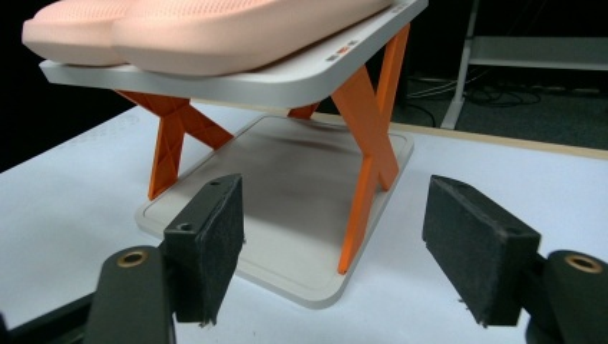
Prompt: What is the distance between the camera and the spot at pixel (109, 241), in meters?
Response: Approx. 0.320 meters

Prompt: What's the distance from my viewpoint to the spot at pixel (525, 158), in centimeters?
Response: Approx. 35.1 centimeters

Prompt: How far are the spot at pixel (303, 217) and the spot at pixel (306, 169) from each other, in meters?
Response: Approx. 0.078 meters

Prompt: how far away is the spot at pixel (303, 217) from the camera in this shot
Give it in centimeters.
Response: Approx. 30.2 centimeters

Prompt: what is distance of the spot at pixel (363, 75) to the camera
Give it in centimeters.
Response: Approx. 18.5 centimeters

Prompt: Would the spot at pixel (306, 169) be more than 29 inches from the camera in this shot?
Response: No

